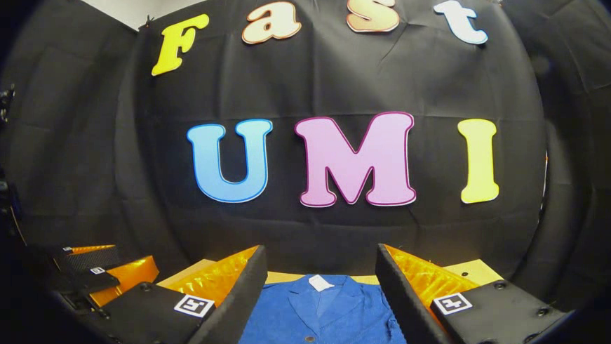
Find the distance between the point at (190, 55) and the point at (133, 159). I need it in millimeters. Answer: 553 millimeters
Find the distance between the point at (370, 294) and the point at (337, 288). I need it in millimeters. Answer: 108 millimeters
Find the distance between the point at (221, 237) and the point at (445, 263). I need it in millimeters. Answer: 843 millimeters
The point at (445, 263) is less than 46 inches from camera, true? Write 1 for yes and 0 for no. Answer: 1
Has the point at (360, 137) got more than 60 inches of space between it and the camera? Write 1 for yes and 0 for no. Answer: 0
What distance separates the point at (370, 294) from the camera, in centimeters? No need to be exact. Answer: 56 centimeters
